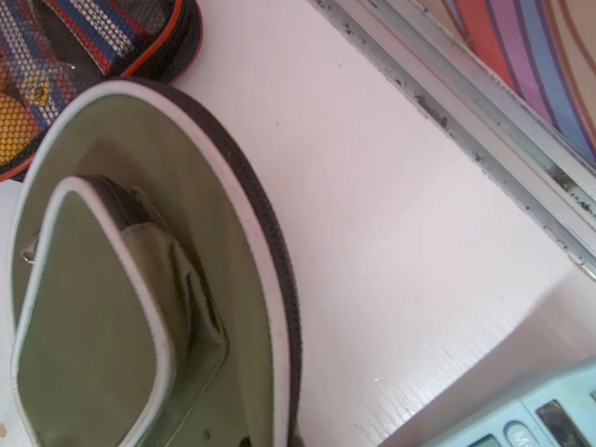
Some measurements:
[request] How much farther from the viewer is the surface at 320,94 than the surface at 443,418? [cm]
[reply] My estimate is 3.2 cm.
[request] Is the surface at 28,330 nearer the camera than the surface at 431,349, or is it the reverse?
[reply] The surface at 28,330, I think.
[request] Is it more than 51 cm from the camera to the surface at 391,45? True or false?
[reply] false
